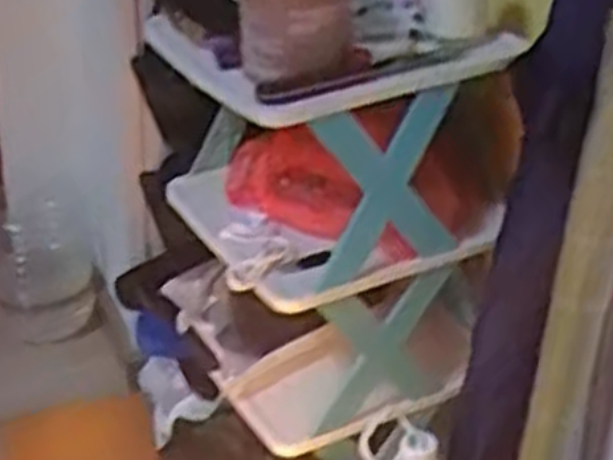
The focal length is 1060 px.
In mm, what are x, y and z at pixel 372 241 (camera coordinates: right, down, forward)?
(56, 10, 891)

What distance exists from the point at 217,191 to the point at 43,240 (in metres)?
0.542

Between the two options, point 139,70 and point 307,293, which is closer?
point 307,293

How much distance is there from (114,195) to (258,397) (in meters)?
0.453

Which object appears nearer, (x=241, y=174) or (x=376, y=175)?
(x=376, y=175)

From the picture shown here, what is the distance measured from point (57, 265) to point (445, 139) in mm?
777

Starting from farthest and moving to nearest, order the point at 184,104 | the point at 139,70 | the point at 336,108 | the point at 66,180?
the point at 66,180 > the point at 139,70 > the point at 184,104 > the point at 336,108

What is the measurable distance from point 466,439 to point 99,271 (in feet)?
2.142

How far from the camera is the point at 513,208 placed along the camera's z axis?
3.032 feet

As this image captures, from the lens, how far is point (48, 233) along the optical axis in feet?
4.965

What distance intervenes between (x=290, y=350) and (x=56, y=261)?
0.569 metres

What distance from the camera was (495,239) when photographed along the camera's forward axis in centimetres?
94.4

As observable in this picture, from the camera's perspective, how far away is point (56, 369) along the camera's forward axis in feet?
4.743

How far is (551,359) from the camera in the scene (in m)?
0.900

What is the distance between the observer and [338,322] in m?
1.044

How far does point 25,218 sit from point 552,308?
818 mm

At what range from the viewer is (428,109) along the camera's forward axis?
2.785 ft

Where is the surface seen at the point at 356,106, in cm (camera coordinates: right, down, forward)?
(4.0, -9.7, 84.2)

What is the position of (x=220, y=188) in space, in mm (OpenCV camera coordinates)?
(-84, -40, 1040)

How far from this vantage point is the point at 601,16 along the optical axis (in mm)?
833

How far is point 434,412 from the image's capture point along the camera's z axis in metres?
1.009

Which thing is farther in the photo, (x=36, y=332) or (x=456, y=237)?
(x=36, y=332)

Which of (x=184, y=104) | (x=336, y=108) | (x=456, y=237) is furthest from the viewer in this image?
(x=184, y=104)
